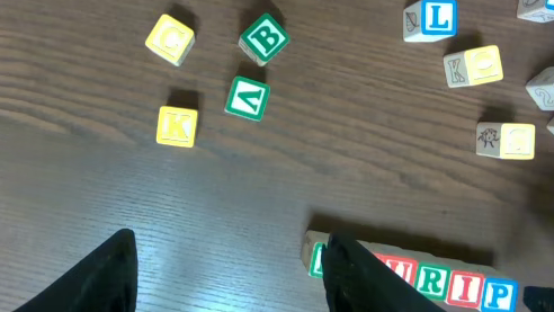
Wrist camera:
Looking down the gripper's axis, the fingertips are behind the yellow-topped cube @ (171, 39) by 0.221 meters.
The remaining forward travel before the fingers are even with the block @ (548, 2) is 0.248 meters.
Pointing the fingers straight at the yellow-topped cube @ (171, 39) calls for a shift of 0.044 meters to the left and 0.001 meters up.
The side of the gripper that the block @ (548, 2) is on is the right.
